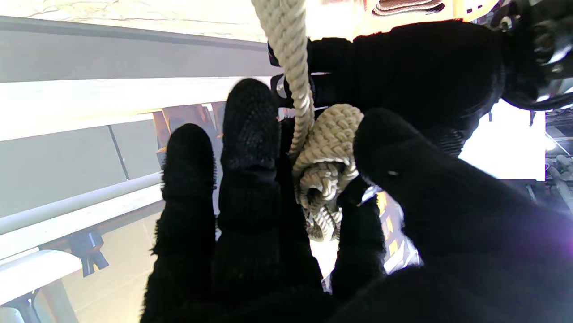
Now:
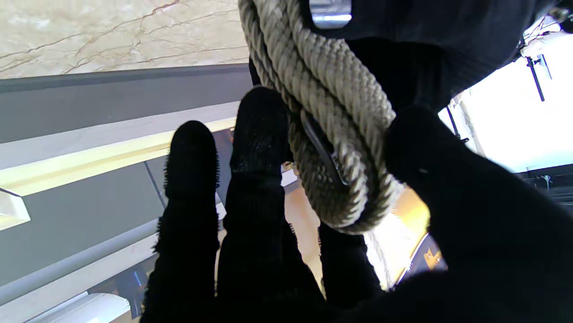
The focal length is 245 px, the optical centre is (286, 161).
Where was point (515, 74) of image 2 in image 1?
hidden
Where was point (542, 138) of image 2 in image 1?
[484, 154]
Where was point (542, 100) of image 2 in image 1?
[492, 120]
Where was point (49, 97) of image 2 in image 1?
[7, 41]
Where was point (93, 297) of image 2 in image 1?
[45, 253]
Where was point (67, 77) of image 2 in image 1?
[30, 21]
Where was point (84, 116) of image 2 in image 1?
[46, 68]
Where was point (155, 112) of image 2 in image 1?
[125, 76]
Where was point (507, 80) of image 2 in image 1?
hidden
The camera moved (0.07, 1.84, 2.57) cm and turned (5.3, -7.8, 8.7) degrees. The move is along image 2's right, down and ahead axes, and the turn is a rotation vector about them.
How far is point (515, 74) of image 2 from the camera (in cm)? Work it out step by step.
Same point in image 1: hidden, so can't triangulate
Estimated depth ≈ 269.1 cm
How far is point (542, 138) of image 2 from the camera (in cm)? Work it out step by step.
Same point in image 1: (484, 154)
Lens distortion: too large to triangulate
Estimated depth ≈ 309.6 cm
